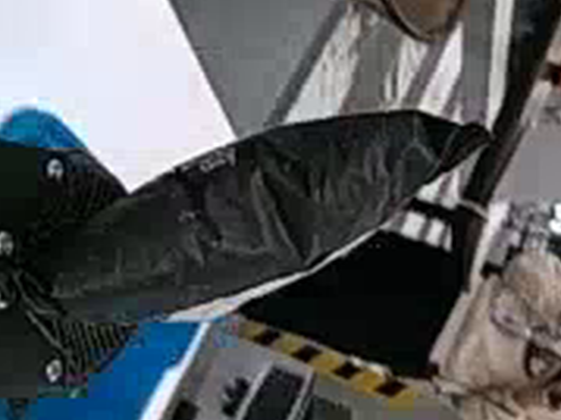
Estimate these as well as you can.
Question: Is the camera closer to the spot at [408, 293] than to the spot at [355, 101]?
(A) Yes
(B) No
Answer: A

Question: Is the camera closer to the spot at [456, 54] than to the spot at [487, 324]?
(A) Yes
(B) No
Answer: B

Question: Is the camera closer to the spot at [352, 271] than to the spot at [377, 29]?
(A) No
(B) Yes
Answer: B

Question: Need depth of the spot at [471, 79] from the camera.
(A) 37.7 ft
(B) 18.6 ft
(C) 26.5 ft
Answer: B

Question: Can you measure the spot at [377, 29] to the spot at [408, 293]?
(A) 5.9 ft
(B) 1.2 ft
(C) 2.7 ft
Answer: A

